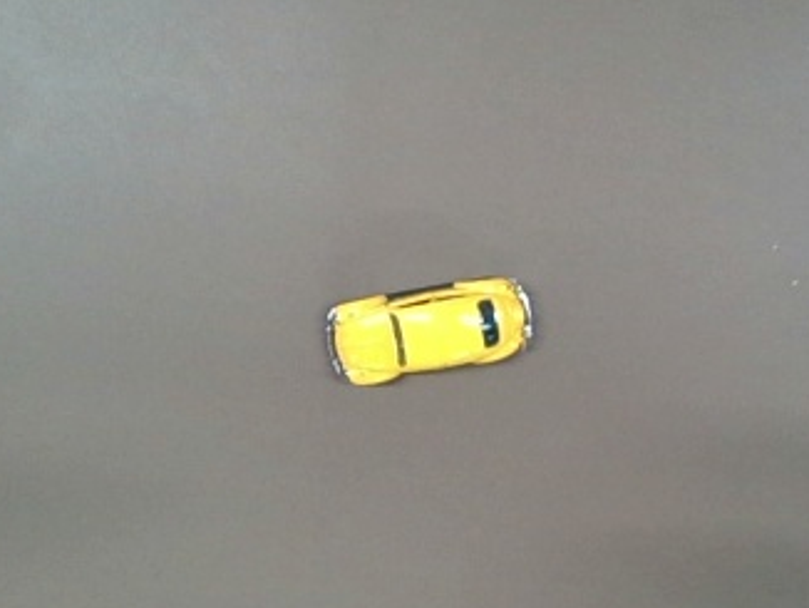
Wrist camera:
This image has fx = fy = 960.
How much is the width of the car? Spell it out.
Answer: four centimetres
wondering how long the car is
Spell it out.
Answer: eleven centimetres
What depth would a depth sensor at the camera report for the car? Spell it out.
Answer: fifty-one centimetres
